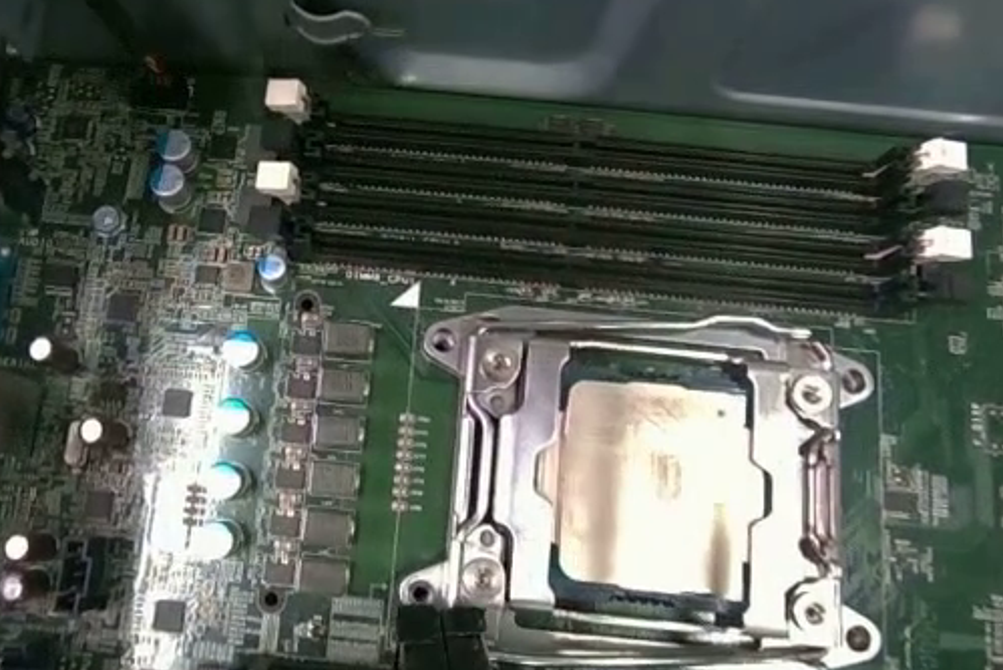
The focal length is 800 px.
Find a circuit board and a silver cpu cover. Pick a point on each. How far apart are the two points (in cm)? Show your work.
Circuit board: pixel (147, 294), depth ≈ 18.6 cm
Silver cpu cover: pixel (644, 516), depth ≈ 16.8 cm
Gap across the image ≈ 12.0 cm
Depth gap = 18.6 − 16.8 = 1.8 cm
Distance = √(gap across the image² + depth gap²) = √(12.0² + 1.8²) = 12.1 cm
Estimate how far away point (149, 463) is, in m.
0.18
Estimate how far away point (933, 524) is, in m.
0.17
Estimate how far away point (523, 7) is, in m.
0.17
